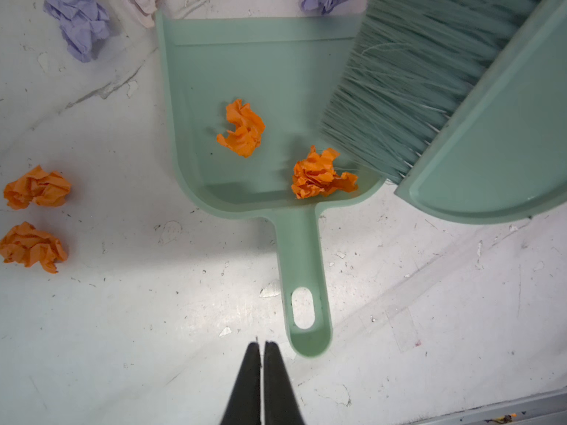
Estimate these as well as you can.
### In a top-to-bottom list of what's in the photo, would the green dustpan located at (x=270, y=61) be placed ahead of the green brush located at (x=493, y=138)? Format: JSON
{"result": "yes"}

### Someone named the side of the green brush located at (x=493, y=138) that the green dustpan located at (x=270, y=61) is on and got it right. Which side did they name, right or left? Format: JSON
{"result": "left"}

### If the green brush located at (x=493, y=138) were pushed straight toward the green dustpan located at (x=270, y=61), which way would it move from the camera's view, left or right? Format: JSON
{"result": "left"}

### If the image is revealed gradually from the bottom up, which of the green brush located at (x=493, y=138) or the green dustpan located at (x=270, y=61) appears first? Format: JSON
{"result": "the green brush"}

